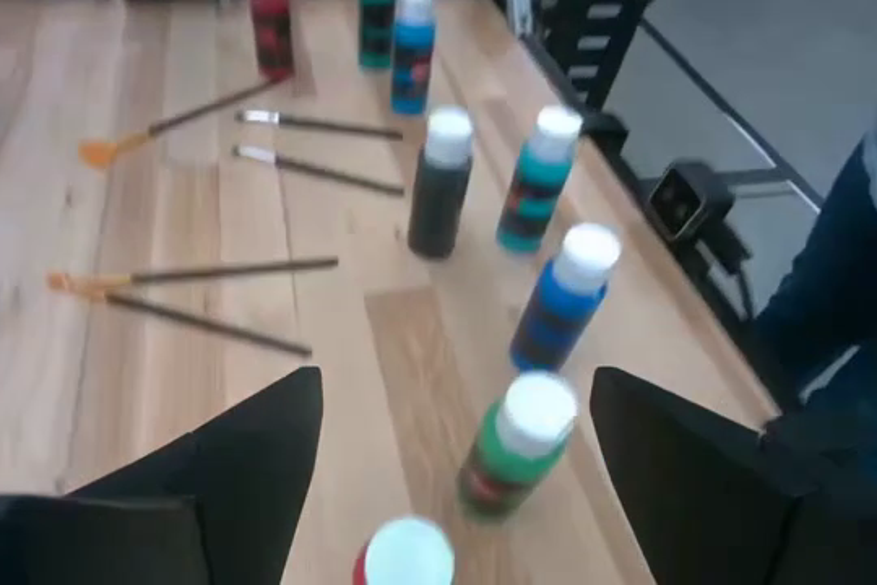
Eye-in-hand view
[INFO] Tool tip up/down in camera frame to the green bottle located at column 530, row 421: Down
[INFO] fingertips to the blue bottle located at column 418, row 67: Left: 0.01 metres; up: 0.09 metres; forward: 0.38 metres
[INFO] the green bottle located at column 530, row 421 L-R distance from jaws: Right: 0.03 metres
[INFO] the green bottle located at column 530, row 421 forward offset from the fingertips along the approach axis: 0.07 metres
